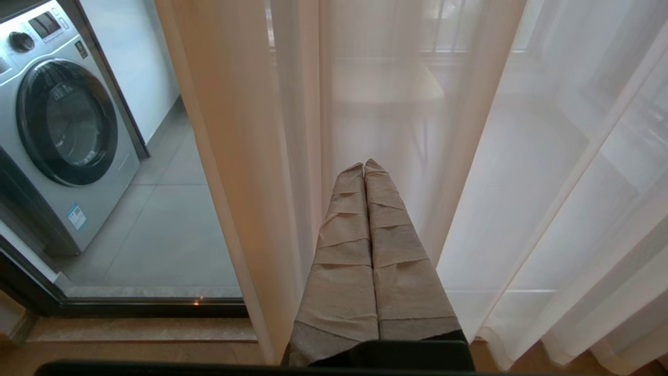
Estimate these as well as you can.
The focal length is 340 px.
farther item, point x=233, y=355 vs point x=195, y=66 - point x=233, y=355
distance from point x=233, y=355 to point x=195, y=66 - 95 cm
